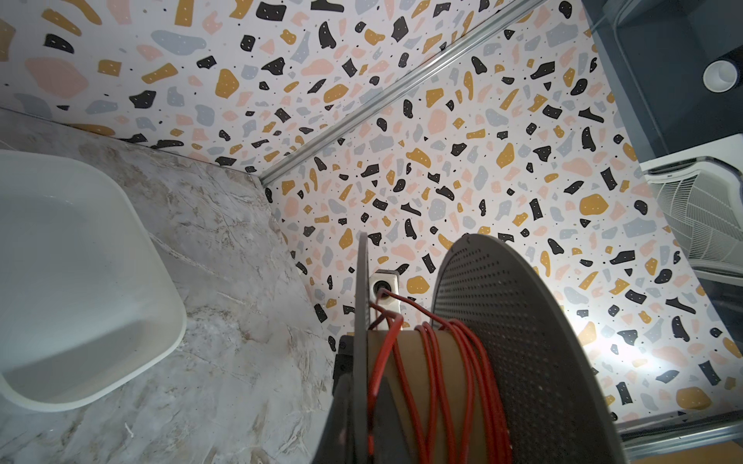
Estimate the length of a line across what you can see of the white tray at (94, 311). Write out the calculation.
Actual span ~ 25.2 cm
Edges: (93, 167), (93, 400)
Span in pixels = 400 - 167 = 233 px
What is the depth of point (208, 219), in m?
0.543
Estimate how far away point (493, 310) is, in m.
0.121
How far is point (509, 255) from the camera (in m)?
0.113
